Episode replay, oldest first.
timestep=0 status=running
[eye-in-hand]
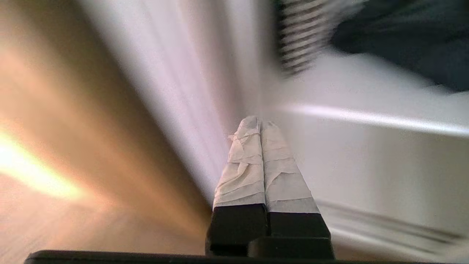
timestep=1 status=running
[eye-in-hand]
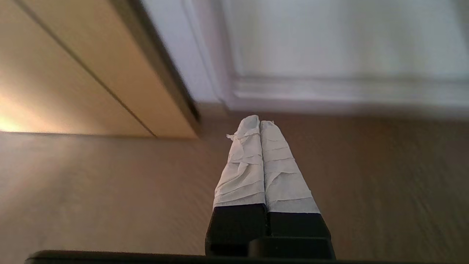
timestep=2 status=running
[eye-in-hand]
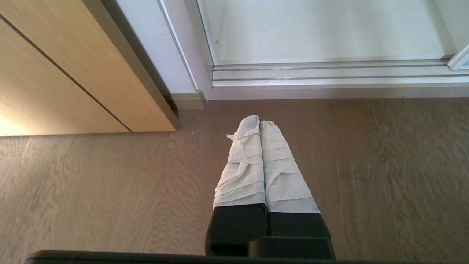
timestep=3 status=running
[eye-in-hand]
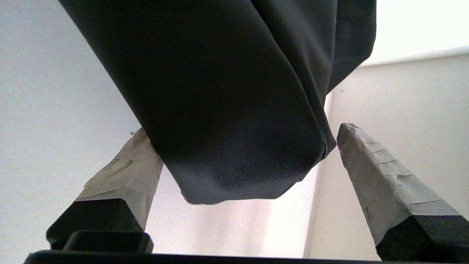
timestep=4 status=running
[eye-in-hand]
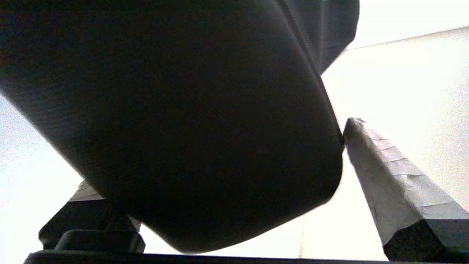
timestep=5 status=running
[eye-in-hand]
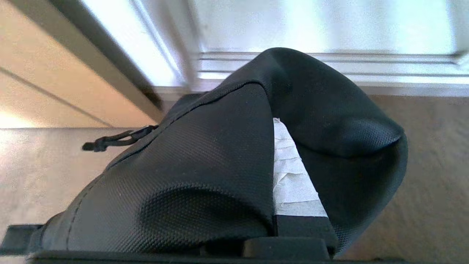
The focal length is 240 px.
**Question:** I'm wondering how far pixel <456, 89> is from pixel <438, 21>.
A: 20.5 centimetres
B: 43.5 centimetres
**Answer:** A

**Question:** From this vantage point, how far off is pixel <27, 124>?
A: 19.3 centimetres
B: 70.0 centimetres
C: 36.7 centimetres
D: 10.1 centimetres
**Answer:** B

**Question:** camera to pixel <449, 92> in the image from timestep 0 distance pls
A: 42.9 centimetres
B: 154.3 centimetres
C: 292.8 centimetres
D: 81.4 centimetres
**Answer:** A

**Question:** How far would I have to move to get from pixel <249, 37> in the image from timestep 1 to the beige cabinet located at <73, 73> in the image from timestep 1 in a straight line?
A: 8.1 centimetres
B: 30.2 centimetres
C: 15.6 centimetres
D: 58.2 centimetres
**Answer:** D

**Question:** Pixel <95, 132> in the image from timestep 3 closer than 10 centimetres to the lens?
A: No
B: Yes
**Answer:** A

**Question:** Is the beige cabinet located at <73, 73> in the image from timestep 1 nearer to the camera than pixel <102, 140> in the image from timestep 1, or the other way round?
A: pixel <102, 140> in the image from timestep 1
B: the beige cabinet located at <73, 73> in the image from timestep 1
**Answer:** B

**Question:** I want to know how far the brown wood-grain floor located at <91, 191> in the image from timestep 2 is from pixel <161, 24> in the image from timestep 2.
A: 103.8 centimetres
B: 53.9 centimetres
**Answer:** B

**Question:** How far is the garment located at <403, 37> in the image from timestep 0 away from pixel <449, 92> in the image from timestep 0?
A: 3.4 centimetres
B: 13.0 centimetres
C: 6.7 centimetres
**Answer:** B

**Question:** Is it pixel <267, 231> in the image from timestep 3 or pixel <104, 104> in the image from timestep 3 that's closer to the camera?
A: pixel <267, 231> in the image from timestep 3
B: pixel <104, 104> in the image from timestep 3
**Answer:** B

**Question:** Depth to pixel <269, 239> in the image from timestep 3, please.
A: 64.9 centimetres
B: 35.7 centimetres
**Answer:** B

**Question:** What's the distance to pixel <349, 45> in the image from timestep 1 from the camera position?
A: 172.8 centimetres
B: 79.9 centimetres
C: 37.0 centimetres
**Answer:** B

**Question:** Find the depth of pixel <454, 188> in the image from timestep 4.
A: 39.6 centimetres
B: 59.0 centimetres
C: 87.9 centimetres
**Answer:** A

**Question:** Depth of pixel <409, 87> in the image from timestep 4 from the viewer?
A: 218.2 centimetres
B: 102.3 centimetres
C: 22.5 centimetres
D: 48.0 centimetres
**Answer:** D

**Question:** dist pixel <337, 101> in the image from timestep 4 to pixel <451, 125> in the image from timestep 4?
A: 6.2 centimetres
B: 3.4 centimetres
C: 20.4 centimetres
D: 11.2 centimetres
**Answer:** C

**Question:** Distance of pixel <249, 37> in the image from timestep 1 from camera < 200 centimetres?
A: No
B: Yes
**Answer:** B

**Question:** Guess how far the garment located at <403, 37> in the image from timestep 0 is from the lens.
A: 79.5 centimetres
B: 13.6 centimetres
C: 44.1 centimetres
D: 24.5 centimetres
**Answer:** C

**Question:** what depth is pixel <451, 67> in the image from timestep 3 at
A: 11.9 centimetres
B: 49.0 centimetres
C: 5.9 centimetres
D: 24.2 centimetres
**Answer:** B

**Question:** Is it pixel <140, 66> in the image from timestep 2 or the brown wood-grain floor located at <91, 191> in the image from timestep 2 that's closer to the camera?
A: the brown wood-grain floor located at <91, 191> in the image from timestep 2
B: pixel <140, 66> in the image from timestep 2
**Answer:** B

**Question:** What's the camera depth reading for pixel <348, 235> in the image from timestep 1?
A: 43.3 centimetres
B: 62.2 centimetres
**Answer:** B

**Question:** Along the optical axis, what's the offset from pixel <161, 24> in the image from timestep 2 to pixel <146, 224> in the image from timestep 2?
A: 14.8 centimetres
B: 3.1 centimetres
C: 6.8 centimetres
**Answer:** A

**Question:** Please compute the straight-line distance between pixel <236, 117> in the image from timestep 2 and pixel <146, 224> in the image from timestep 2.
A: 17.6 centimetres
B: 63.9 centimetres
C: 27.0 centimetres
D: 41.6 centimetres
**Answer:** D

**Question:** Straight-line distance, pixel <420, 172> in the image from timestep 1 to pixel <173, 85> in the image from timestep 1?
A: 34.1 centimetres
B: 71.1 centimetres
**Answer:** B

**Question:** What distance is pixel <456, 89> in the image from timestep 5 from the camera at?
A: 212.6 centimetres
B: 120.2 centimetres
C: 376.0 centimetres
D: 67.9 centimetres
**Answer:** D

